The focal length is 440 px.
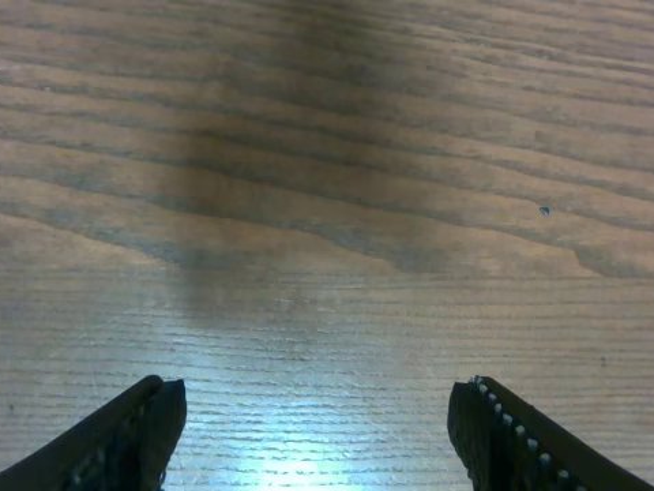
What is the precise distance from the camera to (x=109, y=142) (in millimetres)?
161

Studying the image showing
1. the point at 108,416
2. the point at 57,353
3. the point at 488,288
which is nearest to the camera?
the point at 108,416

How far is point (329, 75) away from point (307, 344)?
0.10 meters

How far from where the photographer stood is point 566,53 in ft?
0.61

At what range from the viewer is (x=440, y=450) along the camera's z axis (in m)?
0.18

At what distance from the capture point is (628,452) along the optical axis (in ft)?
0.63

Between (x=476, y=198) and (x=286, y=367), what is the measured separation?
10.1cm

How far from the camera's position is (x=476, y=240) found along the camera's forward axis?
181 millimetres

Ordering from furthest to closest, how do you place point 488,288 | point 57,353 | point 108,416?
1. point 488,288
2. point 57,353
3. point 108,416

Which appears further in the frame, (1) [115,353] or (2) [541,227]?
(2) [541,227]

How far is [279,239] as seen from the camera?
0.557ft

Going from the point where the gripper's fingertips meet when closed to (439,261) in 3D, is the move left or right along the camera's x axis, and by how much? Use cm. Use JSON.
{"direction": "right", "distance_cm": 4.7}

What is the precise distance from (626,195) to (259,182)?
156 millimetres

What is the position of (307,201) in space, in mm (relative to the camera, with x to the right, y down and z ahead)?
(-8, -17, 171)

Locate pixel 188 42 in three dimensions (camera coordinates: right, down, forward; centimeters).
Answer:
(-5.2, -7.6, 16.5)

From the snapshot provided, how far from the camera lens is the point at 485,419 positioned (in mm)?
86

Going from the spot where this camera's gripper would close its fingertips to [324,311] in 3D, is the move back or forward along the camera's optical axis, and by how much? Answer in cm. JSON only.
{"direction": "forward", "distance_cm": 7.7}

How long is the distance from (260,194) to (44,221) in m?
0.08

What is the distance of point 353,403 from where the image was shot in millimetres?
174

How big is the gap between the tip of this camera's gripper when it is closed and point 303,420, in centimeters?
8.4

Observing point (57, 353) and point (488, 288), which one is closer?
point (57, 353)

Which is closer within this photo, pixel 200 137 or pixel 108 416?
pixel 108 416

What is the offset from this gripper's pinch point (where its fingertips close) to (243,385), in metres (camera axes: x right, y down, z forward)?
(-0.030, 0.019, 0.073)

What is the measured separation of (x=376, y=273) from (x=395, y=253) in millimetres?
11

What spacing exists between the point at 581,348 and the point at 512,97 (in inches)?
4.30

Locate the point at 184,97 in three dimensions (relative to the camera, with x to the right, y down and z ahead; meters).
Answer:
(-0.053, -0.055, 0.164)

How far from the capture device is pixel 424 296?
0.18m
